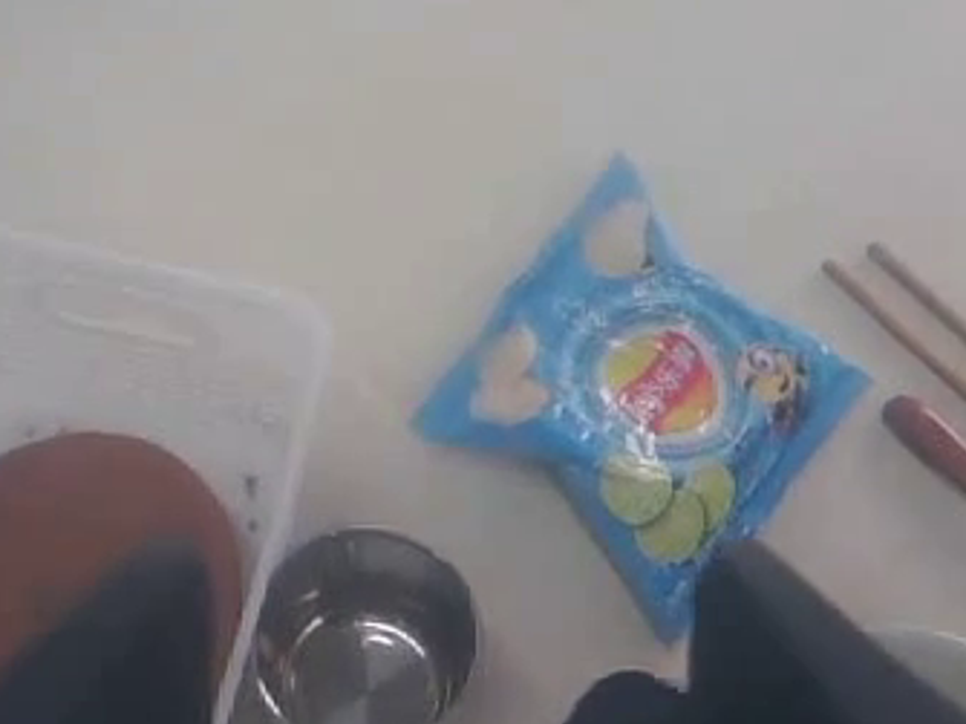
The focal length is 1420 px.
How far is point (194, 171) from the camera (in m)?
0.57
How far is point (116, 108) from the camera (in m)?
0.59
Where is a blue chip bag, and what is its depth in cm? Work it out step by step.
Position in the image: (673, 405)
Opposite edges: (511, 286), (774, 507)
Span in pixels = sqrt((774 - 511)^2 + (507 - 286)^2) = 344 px
Physical span: about 12.1 cm
Depth = focal length * physical span / span in pixels = 1420 * 12.1 / 344 = 49.9 cm
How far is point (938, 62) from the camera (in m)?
0.62
